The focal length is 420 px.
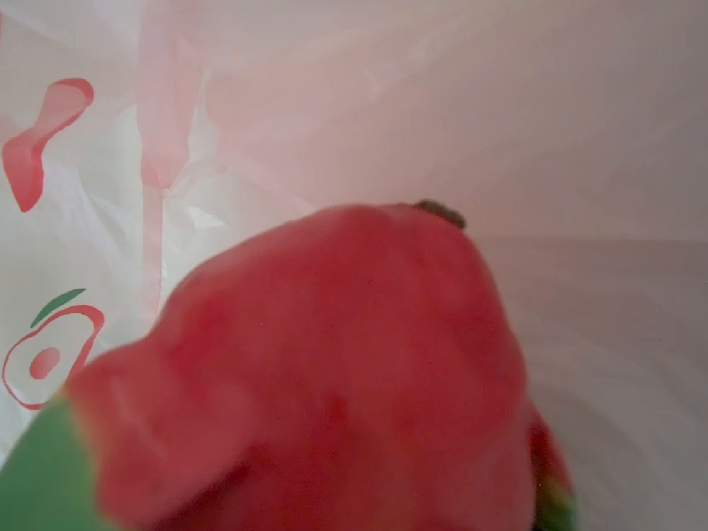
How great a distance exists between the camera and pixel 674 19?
4.17 inches

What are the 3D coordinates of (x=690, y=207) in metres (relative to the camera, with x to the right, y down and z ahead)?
(0.072, -0.011, 0.108)

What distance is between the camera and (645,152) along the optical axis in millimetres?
111

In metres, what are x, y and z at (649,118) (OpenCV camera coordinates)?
(0.065, -0.030, 0.110)

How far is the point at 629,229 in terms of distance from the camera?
0.377ft

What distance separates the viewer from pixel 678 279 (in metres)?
0.110

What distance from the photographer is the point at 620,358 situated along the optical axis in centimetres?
11.9

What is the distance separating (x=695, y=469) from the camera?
0.112 m

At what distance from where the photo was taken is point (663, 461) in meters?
0.115

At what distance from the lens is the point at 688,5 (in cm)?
10.4
